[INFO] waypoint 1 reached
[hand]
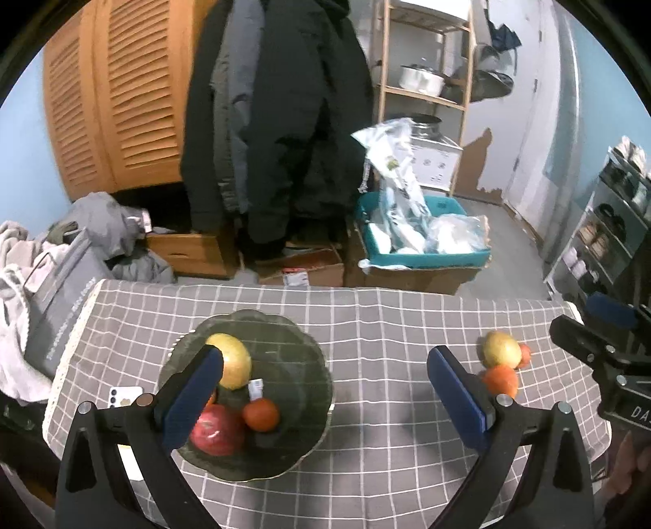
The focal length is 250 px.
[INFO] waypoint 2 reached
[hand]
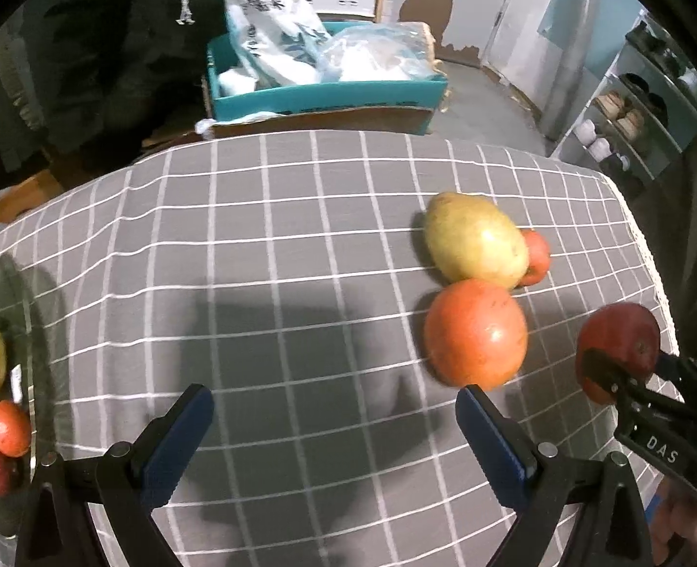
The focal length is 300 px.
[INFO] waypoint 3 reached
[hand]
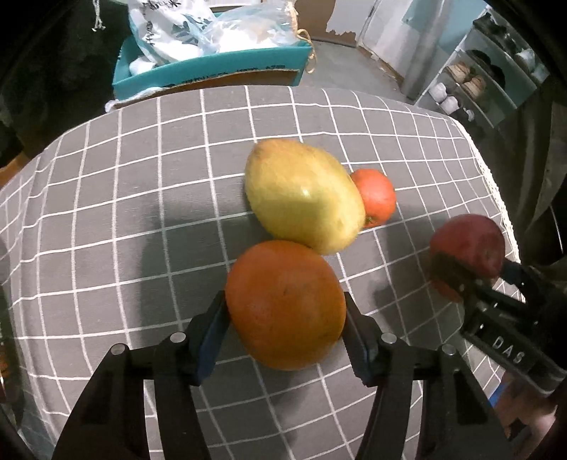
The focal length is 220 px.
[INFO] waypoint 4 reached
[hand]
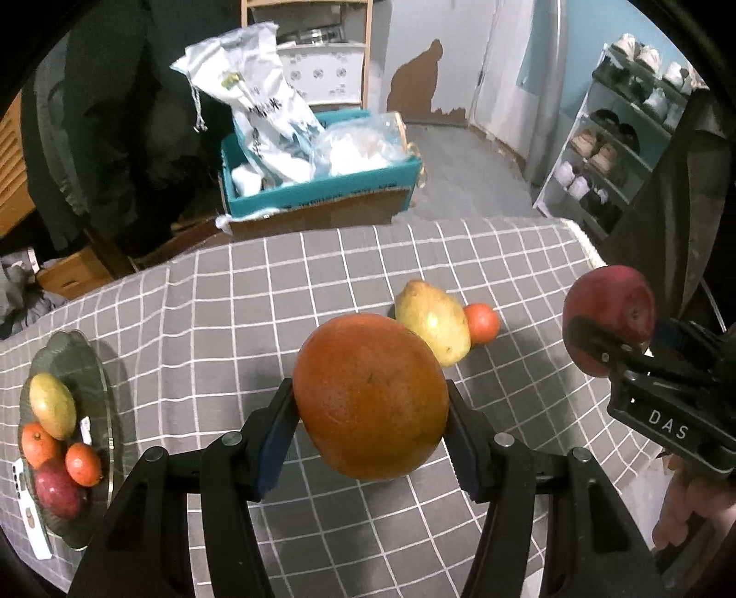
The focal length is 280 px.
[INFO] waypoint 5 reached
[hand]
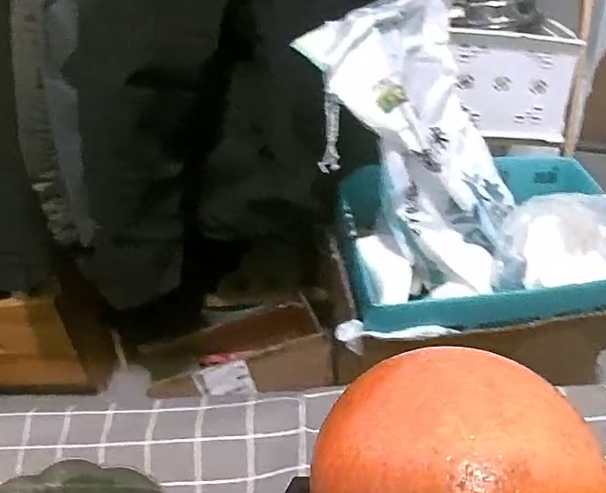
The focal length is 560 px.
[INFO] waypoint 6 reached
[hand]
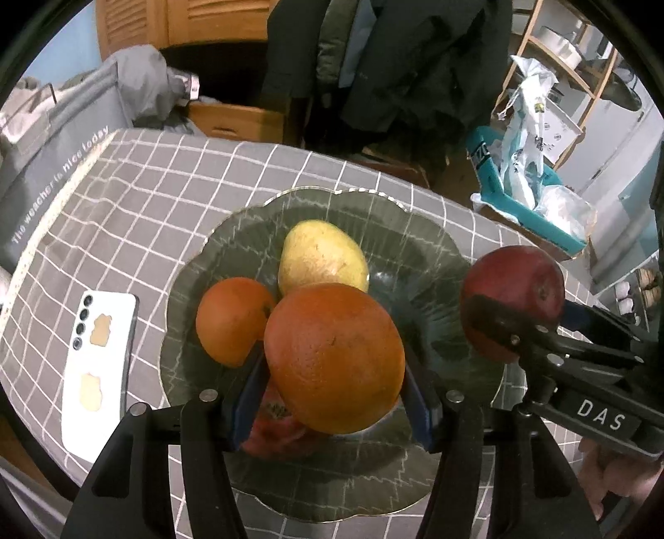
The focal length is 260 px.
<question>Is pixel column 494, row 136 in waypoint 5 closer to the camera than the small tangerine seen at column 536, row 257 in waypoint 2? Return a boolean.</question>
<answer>false</answer>
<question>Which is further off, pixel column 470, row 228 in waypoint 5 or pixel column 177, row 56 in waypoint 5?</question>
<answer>pixel column 470, row 228 in waypoint 5</answer>
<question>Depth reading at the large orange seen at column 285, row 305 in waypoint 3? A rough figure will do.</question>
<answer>approx. 77 mm</answer>
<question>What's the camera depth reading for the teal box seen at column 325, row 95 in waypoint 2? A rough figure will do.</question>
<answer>approx. 335 mm</answer>
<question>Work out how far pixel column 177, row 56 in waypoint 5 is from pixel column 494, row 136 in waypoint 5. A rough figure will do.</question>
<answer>approx. 478 mm</answer>
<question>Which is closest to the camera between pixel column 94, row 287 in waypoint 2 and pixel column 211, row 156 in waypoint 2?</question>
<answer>pixel column 94, row 287 in waypoint 2</answer>
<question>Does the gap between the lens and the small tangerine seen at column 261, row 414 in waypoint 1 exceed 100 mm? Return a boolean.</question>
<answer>true</answer>
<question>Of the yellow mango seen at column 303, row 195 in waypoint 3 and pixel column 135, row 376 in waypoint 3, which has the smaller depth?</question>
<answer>pixel column 135, row 376 in waypoint 3</answer>
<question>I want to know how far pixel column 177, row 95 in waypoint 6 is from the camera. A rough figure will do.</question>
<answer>approx. 431 mm</answer>
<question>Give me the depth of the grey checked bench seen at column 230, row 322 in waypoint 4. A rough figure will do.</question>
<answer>approx. 246 mm</answer>
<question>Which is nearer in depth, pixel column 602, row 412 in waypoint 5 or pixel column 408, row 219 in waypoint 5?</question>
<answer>pixel column 602, row 412 in waypoint 5</answer>
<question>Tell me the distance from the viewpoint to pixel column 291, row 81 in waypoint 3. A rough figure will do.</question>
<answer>approx. 344 mm</answer>
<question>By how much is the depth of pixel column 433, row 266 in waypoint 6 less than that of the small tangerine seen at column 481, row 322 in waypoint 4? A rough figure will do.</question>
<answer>41 mm</answer>
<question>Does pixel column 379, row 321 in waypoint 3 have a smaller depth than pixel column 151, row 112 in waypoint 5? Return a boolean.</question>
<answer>true</answer>
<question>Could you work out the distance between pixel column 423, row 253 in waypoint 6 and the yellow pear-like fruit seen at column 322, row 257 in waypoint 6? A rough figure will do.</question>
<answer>approx. 102 mm</answer>
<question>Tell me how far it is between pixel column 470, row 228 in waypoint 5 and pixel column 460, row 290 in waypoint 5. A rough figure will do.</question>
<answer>approx. 73 mm</answer>
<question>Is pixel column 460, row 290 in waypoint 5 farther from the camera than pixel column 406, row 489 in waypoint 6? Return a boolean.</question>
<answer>true</answer>
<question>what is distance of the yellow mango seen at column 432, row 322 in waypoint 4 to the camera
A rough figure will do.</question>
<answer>approx. 222 mm</answer>
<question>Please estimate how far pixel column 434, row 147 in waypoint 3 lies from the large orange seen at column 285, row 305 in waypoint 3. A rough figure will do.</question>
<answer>approx. 283 mm</answer>
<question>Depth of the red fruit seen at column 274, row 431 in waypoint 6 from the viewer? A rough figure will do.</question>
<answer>approx. 112 mm</answer>
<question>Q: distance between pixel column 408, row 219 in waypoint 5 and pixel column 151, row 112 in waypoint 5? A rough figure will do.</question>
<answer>approx. 298 mm</answer>
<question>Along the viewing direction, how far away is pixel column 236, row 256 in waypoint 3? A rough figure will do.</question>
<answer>approx. 145 mm</answer>
